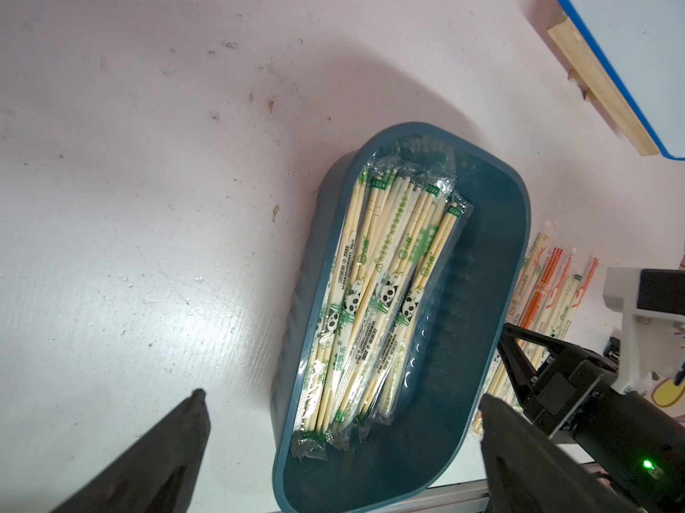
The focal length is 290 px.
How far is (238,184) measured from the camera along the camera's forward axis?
17.9 centimetres

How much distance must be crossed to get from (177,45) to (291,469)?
0.256 metres

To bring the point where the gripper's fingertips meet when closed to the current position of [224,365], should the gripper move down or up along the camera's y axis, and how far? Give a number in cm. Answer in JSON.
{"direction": "down", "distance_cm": 2.3}

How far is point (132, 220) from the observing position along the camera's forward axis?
0.522ft

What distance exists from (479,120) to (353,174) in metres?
0.173

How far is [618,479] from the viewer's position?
0.671 feet

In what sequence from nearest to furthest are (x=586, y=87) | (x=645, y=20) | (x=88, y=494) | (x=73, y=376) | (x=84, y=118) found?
(x=88, y=494) → (x=84, y=118) → (x=73, y=376) → (x=645, y=20) → (x=586, y=87)

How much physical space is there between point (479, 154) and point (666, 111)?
0.813ft

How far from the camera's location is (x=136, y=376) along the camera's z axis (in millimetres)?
180

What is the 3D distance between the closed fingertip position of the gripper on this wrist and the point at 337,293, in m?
0.124

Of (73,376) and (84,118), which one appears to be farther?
(73,376)

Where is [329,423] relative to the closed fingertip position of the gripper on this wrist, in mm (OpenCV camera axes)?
(-10, 81, 144)

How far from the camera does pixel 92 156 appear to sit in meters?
0.145

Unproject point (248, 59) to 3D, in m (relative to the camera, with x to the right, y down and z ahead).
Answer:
(-0.055, -0.108, 0.165)

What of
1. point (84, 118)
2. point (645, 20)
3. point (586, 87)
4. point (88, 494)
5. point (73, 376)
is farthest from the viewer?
point (586, 87)

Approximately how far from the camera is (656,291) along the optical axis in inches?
8.55

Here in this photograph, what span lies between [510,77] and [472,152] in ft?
0.463

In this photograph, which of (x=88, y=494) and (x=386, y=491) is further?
(x=386, y=491)

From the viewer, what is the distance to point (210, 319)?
0.626ft

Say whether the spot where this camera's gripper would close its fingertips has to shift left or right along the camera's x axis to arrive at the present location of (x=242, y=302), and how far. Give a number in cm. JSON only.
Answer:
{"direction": "left", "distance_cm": 6.9}

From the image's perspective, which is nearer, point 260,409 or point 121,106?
point 121,106

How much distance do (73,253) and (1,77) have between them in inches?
3.10

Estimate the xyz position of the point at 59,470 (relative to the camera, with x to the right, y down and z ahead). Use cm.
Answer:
(-17.2, 12.2, 17.3)

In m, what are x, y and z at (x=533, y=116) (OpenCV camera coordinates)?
(0.187, -0.128, 0.281)

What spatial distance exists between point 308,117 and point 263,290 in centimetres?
11.4

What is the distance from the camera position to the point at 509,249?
22.4 cm

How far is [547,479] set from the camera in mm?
67
